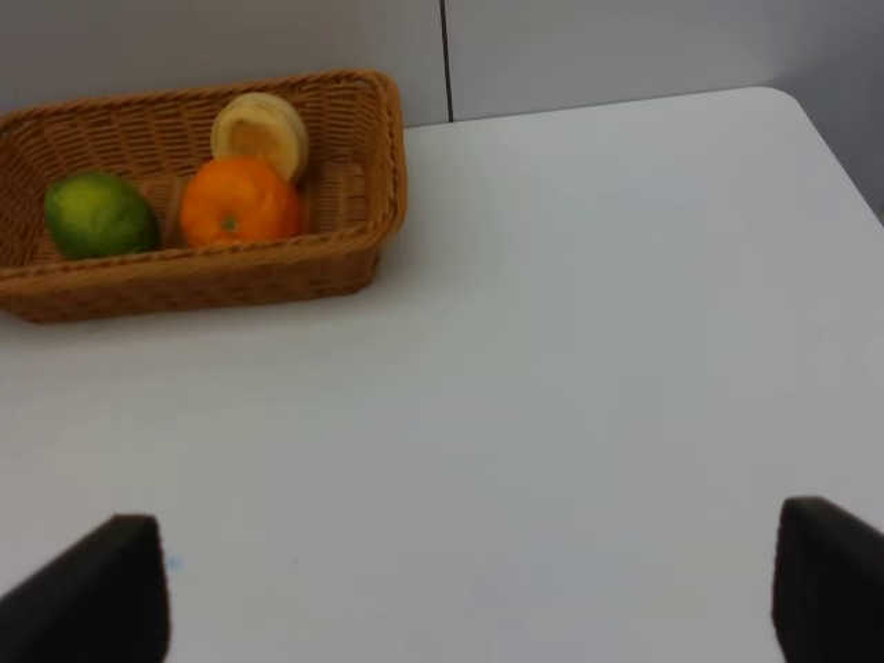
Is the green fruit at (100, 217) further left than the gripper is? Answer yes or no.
yes
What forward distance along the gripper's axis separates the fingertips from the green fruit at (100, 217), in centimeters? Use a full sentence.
The fingertips would come level with the green fruit at (100, 217) after a forward move of 39.3 cm.
